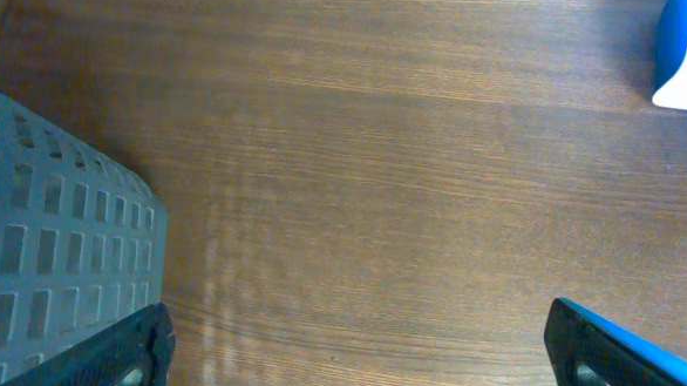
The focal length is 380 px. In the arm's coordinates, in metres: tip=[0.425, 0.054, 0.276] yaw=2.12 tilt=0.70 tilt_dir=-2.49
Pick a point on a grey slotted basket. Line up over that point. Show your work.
Grey slotted basket: at (77, 219)
Going straight down, the gripper lands at: (385, 292)
Offset right in the image ≈ -0.209 m
Offset up in the image ≈ 0.049 m
Image right, in the arm's axes = (cos(yaw), sin(yaw)) = (cos(2.12), sin(2.12)) = (-0.522, 0.853)
Image up, in the arm's axes = (-sin(yaw), cos(yaw)) = (-0.853, -0.522)
Move = offset right × image right + offset up × image up = -0.209 × (-0.522, 0.853) + 0.049 × (-0.853, -0.522) = (0.067, -0.204) m
New position = tip + move = (0.425, 0.054) + (0.067, -0.204) = (0.492, -0.150) m
Length of the move = √(0.067² + (-0.204)²) = 0.215 m
Lined up before moving (within 0.02 m)? 0.215 ≥ 0.02, so no
